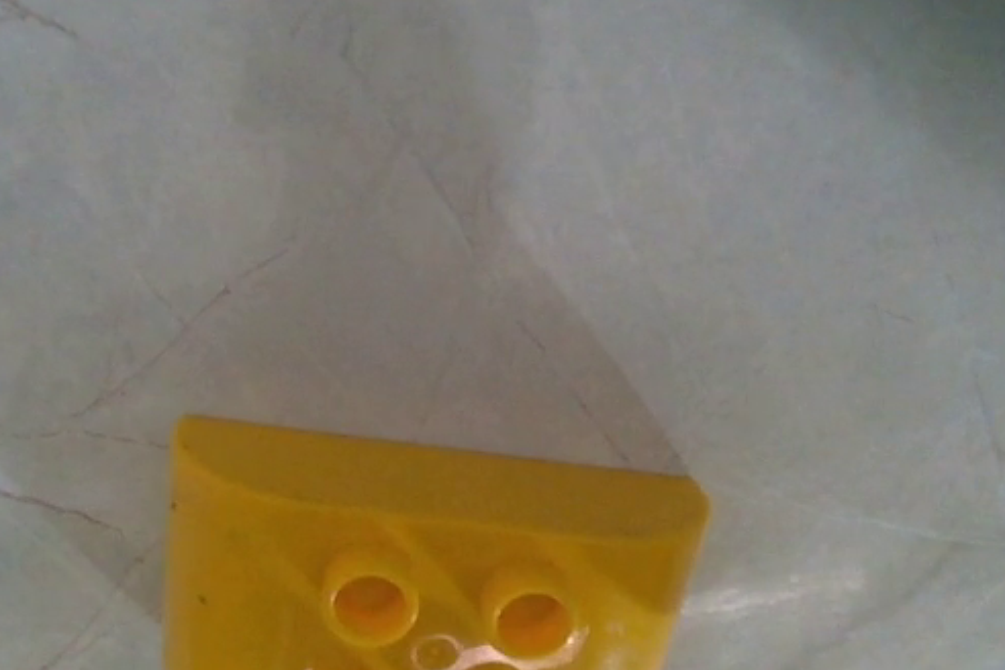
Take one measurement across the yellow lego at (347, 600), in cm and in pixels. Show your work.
Physical size ≈ 5.7 cm
Edge pixels: (165, 577), (668, 641)
Apparent size = √((668 - 165)² + (641 - 577)²) = 507 px
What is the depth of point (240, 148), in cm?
8.3
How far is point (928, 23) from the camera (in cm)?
8.1
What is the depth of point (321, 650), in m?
0.082
